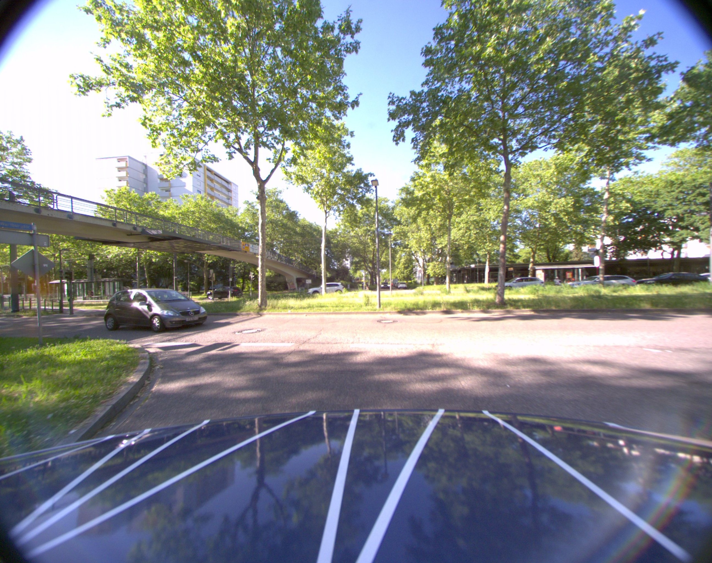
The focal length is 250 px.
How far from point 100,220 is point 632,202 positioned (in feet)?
195

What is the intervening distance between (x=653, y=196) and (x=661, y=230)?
23.2ft

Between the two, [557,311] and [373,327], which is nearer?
[373,327]

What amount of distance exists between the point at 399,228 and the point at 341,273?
992 inches

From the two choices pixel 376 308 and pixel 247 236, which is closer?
pixel 376 308

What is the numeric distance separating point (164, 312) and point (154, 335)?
84 cm

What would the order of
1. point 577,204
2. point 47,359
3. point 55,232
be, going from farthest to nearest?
point 577,204 > point 55,232 > point 47,359

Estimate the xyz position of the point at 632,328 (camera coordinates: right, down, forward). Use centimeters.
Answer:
(834, 134, 758)

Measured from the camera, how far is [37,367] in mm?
5060

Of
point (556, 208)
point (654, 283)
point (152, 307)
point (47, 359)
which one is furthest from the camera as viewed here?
point (556, 208)

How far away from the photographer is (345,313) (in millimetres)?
12257

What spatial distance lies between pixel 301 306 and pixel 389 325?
6129 millimetres

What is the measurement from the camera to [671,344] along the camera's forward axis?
5.85 m

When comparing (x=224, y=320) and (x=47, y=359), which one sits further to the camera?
(x=224, y=320)

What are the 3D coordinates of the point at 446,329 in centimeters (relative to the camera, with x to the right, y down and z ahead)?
(301, 151, 841)

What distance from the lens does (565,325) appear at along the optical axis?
834 centimetres

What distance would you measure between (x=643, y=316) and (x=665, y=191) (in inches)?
1568

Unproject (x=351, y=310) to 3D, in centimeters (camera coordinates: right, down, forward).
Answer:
(-28, 134, 1281)

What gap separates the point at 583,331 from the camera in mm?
7322

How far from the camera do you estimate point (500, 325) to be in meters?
8.72

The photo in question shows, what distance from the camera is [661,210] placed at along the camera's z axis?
3178cm

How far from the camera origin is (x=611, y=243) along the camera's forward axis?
3834 centimetres

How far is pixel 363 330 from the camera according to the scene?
339 inches
